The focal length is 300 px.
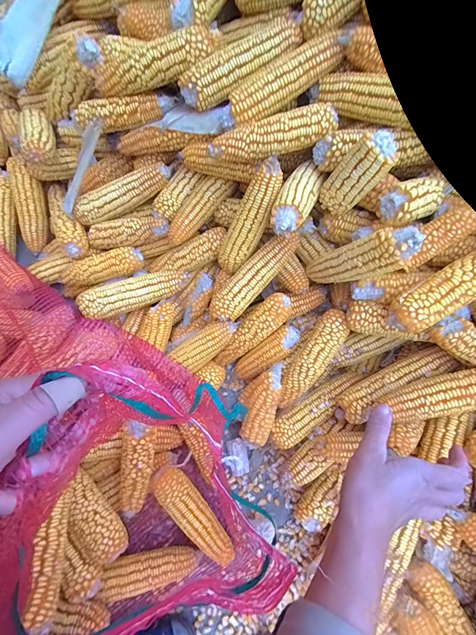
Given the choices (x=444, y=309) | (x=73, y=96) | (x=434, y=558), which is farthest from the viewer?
(x=73, y=96)

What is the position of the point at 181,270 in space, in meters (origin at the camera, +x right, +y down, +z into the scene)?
(-0.096, -0.081, 0.520)

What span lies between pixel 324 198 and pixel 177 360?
321 mm

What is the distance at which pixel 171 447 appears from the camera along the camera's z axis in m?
0.484

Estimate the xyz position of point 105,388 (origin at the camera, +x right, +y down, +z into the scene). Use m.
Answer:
(-0.088, 0.047, 0.201)

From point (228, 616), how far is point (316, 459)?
0.262 meters

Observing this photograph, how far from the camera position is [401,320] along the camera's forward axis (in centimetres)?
35.1

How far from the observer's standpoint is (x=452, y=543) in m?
0.379

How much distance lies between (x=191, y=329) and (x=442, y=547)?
1.490 feet

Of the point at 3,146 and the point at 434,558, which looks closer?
the point at 434,558

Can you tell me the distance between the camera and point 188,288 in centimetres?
53.7

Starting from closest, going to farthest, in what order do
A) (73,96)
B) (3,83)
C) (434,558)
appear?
1. (434,558)
2. (73,96)
3. (3,83)

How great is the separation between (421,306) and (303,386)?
19.9cm

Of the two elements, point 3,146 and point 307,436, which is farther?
point 3,146

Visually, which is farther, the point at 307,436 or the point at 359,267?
the point at 307,436

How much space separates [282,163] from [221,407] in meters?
0.369

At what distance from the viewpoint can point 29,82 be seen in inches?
17.93

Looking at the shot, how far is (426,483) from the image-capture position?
0.914 feet

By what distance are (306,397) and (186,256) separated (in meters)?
0.303

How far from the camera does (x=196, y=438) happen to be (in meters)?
0.475

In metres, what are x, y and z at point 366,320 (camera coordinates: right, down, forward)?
(0.173, 0.004, 0.409)

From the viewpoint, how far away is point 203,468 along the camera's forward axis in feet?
1.532

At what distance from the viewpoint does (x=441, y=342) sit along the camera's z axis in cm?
36.6
